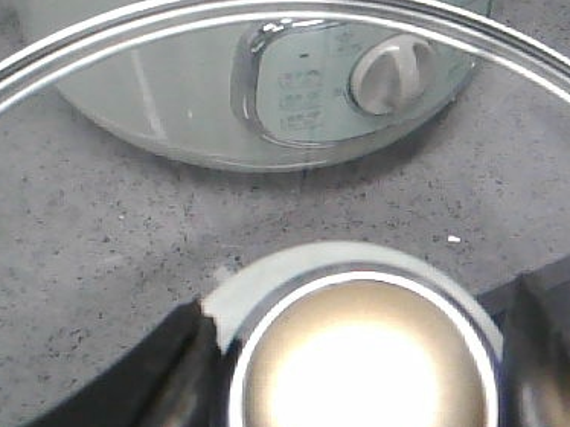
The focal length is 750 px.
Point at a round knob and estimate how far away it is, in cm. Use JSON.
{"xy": [393, 75], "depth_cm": 30.2}
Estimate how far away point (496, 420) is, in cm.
10.6
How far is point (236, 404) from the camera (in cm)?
10.4
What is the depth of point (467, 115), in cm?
41.7
